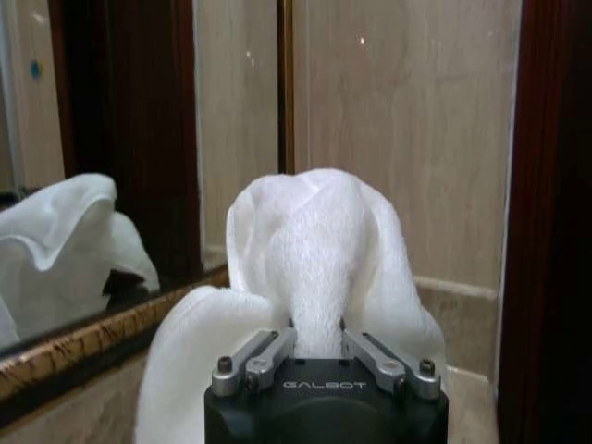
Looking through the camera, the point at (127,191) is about 1.13 metres away.
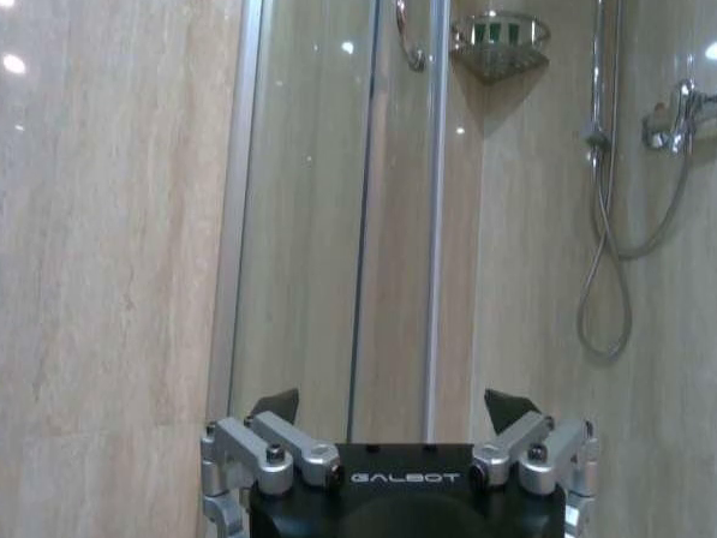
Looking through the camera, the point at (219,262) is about 0.72 metres away.
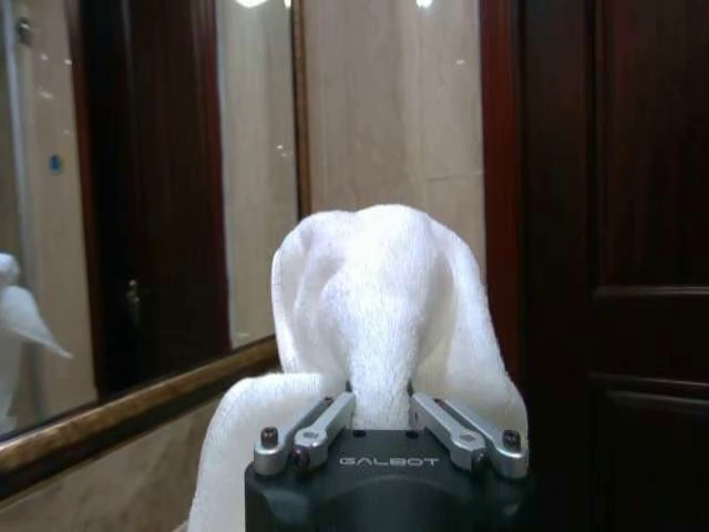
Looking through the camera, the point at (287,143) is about 0.95 metres away.
